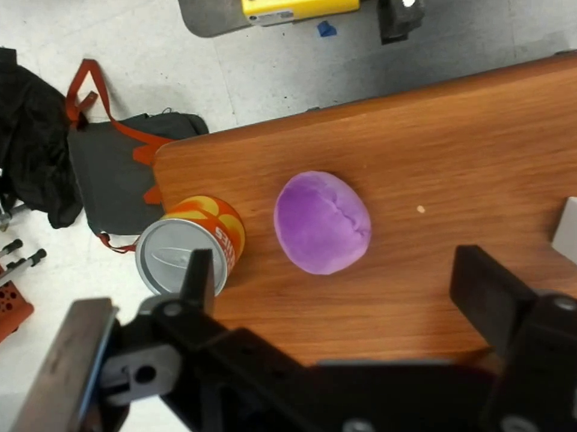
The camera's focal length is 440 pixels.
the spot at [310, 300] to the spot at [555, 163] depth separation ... 6.1 centimeters.
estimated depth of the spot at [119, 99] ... 106.2 centimeters.
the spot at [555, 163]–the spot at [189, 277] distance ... 25.4 centimeters.
